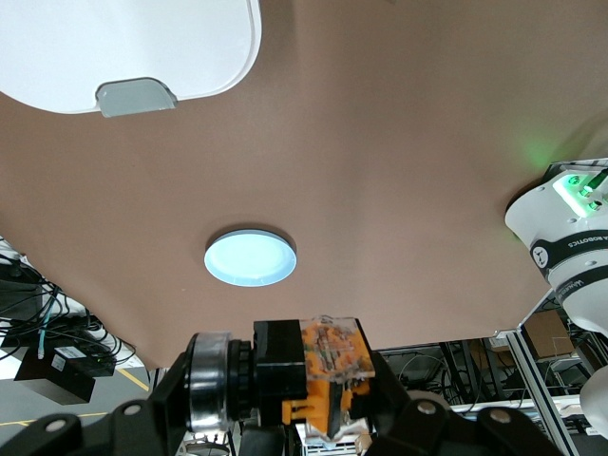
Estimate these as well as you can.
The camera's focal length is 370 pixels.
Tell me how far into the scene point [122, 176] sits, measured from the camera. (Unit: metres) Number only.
0.585
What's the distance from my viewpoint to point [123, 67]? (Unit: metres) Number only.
0.302
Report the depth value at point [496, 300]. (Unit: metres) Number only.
1.019
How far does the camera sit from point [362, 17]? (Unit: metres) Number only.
0.426
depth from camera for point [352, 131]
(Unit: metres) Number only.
0.550
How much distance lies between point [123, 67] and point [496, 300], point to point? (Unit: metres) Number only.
1.044
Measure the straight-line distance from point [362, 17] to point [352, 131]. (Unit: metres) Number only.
0.160
